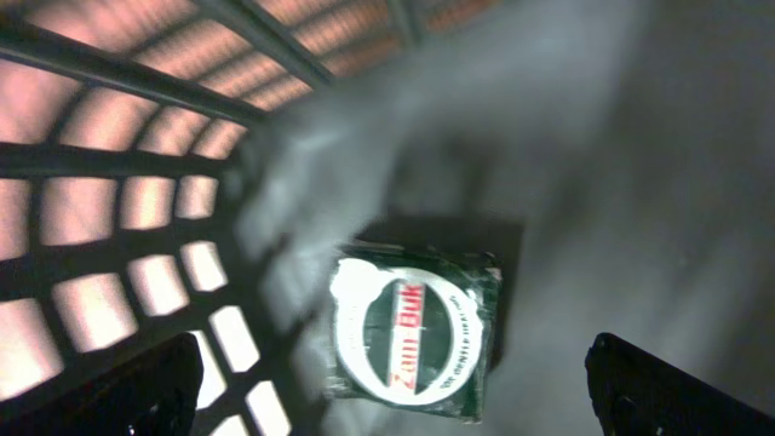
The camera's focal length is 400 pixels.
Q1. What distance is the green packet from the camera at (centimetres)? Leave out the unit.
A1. 14.8

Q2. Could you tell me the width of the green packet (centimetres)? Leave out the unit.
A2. 6.1

